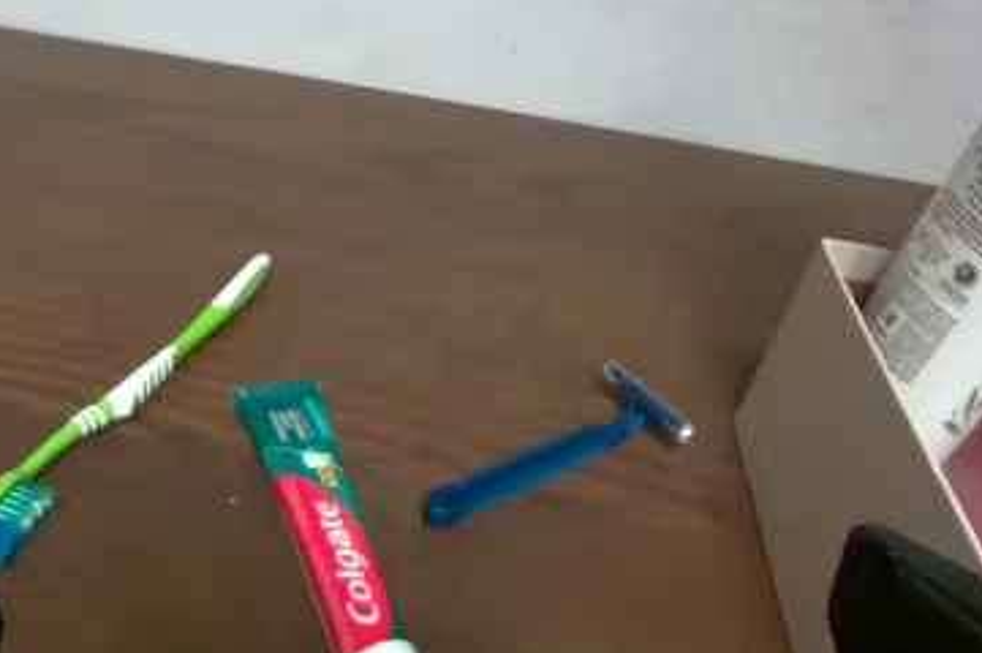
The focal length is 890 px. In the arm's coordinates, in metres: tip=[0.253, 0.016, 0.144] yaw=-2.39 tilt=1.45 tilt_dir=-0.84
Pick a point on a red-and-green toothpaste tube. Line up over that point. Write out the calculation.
Red-and-green toothpaste tube: pixel (281, 409)
Spot straight below the gripper: below the picture
Offset right in the picture ~ -0.017 m
Offset up in the picture ~ 0.182 m
Picture right, in the arm's axes = (cos(yaw), sin(yaw)) = (cos(-2.39), sin(-2.39)) = (-0.731, -0.683)
Picture up, in the arm's axes = (-sin(yaw), cos(yaw)) = (0.683, -0.731)
Move = offset right * picture right + offset up * picture up = -0.017 * (-0.731, -0.683) + 0.182 * (0.683, -0.731) = (0.137, -0.121) m
New position = tip + move = (0.253, 0.016) + (0.137, -0.121) = (0.390, -0.105) m
Length of the move = sqrt(0.137**2 + (-0.121)**2) = 0.183 m
Already lined up (within 0.02 m)? 0.183 >= 0.02, so no
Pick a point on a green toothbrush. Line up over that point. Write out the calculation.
Green toothbrush: pixel (14, 504)
Spot straight below the gripper: below the picture
Offset right in the picture ~ -0.096 m
Offset up in the picture ~ 0.129 m
Picture right, in the arm's axes = (cos(yaw), sin(yaw)) = (cos(-2.39), sin(-2.39)) = (-0.731, -0.683)
Picture up, in the arm's axes = (-sin(yaw), cos(yaw)) = (0.683, -0.731)
Move = offset right * picture right + offset up * picture up = -0.096 * (-0.731, -0.683) + 0.129 * (0.683, -0.731) = (0.158, -0.029) m
New position = tip + move = (0.253, 0.016) + (0.158, -0.029) = (0.411, -0.013) m
Length of the move = sqrt(0.158**2 + (-0.029)**2) = 0.161 m
Already lined up (within 0.02 m)? 0.161 >= 0.02, so no
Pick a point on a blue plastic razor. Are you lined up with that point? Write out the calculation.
Blue plastic razor: pixel (504, 480)
Spot straight below the gripper: below the picture
Offset right in the picture ~ 0.065 m
Offset up in the picture ~ 0.162 m
Picture right, in the arm's axes = (cos(yaw), sin(yaw)) = (cos(-2.39), sin(-2.39)) = (-0.731, -0.683)
Picture up, in the arm's axes = (-sin(yaw), cos(yaw)) = (0.683, -0.731)
Move = offset right * picture right + offset up * picture up = 0.065 * (-0.731, -0.683) + 0.162 * (0.683, -0.731) = (0.063, -0.163) m
New position = tip + move = (0.253, 0.016) + (0.063, -0.163) = (0.316, -0.147) m
Length of the move = sqrt(0.063**2 + (-0.163)**2) = 0.175 m
Lined up (within 0.02 m)? 0.175 >= 0.02, so no
